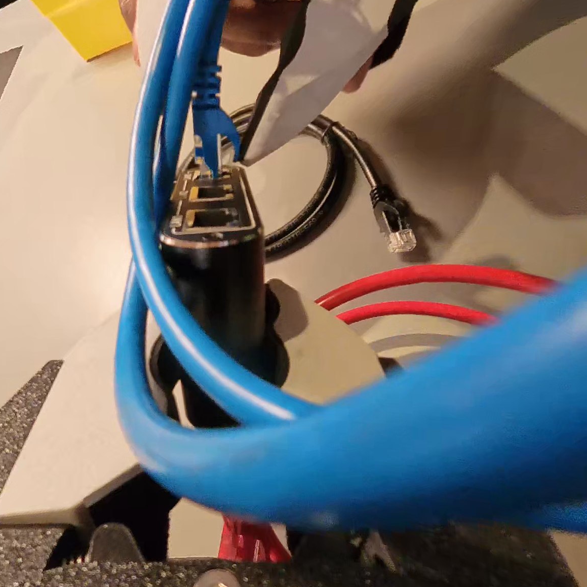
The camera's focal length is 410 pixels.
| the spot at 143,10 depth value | 11.0 cm |
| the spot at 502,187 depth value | 22.8 cm |
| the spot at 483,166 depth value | 23.6 cm |
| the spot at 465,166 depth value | 23.9 cm |
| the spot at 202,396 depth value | 10.0 cm |
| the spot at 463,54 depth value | 27.6 cm |
